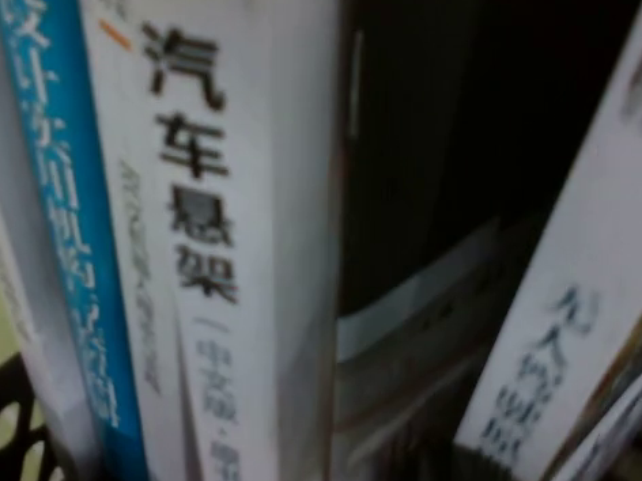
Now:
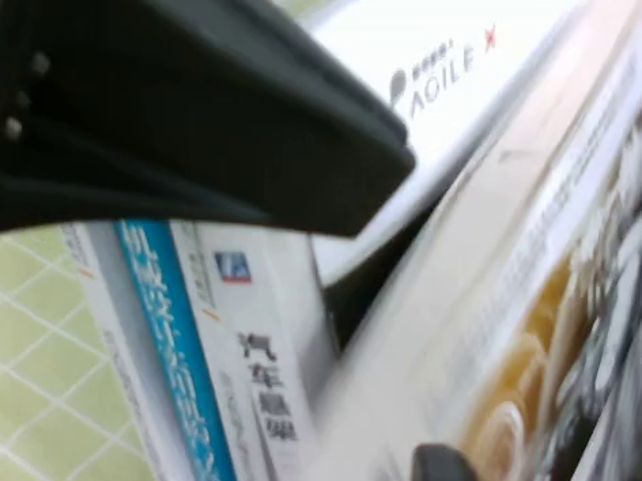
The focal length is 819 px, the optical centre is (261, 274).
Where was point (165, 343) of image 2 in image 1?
[32, 96]
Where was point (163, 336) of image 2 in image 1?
[30, 82]
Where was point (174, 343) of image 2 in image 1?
[48, 97]
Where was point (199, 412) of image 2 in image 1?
[81, 235]
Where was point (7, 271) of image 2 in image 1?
out of view
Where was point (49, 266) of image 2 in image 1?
out of view
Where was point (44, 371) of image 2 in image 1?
out of view
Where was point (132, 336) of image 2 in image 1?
out of view
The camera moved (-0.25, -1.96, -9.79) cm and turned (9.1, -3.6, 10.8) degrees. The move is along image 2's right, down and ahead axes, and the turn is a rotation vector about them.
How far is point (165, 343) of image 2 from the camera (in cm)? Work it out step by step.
Match in image 1: (32, 96)
Lens distortion: small
Corrected for the turn = (32, 96) rotated by (-9.1, 3.6, -10.8) degrees = (74, 269)
Parallax in x = 74 - 165 = -91 px
Pixels from centre = 74 - 261 = -187 px
Depth = (focal length × move right - pixels from centre × move ahead) / parallax = (819 × (-0.25) - (-187) × (-9.79)) / (-91) = (-204.75 - 1830.73) / (-91) = -2035.48 / (-91) = 22.4 cm
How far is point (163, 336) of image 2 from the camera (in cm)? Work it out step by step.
Match in image 1: (30, 82)
Lens distortion: small
Corrected for the turn = (30, 82) rotated by (-9.1, 3.6, -10.8) degrees = (70, 257)
Parallax in x = 70 - 163 = -93 px
Pixels from centre = 70 - 261 = -191 px
Depth = (focal length × move right - pixels from centre × move ahead) / parallax = (819 × (-0.25) - (-191) × (-9.79)) / (-93) = (-204.75 - 1869.89) / (-93) = -2074.64 / (-93) = 22.3 cm
